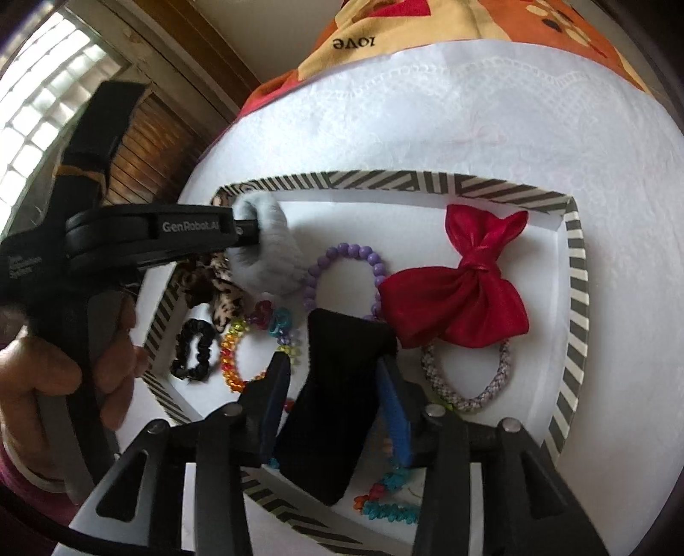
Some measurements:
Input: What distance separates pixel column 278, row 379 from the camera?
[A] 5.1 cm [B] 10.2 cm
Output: [B]
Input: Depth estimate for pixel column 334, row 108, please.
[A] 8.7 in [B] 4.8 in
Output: [A]
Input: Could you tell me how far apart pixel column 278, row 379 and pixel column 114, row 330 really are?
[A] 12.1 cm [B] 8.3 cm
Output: [B]
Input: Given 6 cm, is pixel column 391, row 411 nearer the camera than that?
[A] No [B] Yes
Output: [A]
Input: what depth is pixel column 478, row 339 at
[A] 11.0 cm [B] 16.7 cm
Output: [A]
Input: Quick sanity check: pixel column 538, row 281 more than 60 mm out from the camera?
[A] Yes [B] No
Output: [A]
